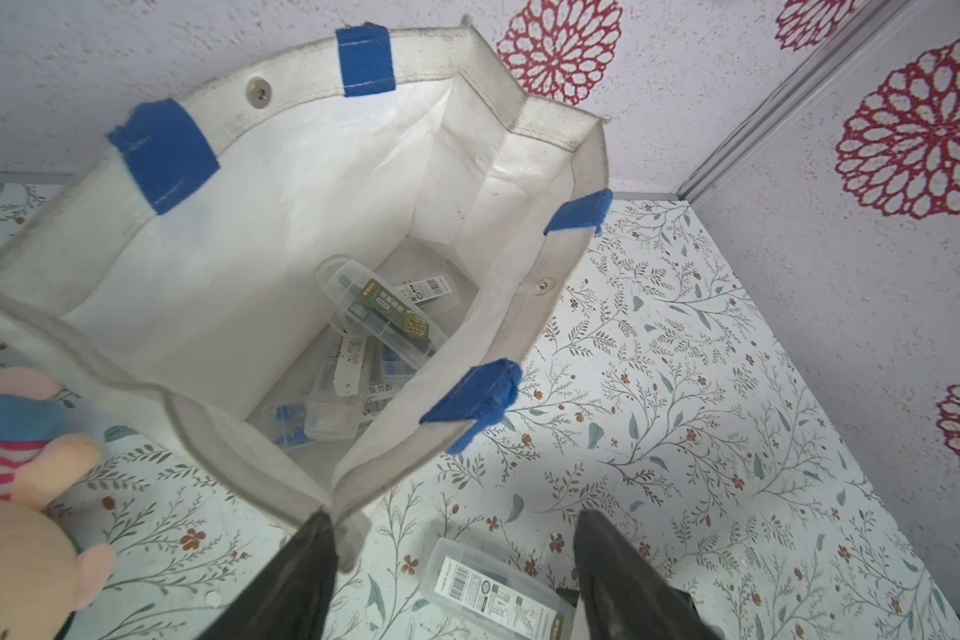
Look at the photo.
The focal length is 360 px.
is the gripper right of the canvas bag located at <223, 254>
yep
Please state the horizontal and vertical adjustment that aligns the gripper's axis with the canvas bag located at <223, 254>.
145 millimetres to the left, 24 millimetres up
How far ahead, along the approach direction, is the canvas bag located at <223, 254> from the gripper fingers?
approx. 151 millimetres
